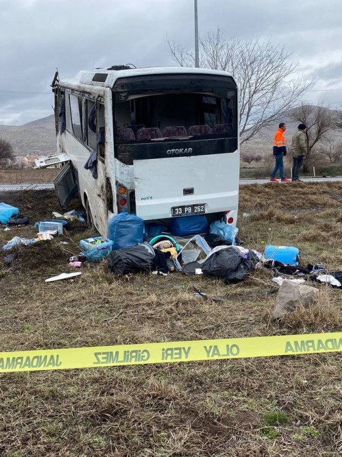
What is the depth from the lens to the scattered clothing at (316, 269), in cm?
666.4
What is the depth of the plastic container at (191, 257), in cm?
734.6
